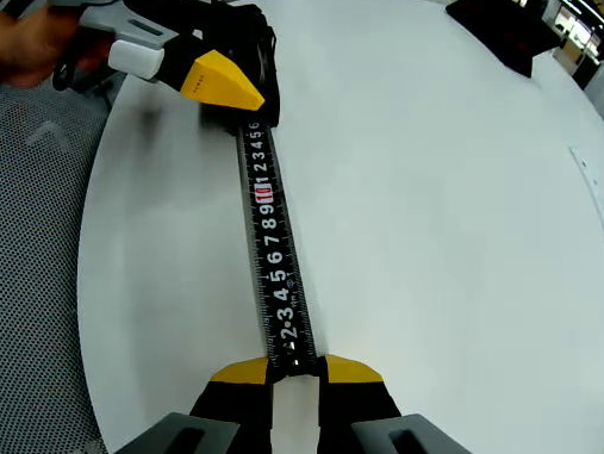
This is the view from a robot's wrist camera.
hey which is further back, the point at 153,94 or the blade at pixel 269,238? the point at 153,94
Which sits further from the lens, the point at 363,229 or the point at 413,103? the point at 413,103
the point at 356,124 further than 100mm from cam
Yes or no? yes
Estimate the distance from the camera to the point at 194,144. roughly 181mm
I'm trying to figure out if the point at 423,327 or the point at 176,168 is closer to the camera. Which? the point at 423,327
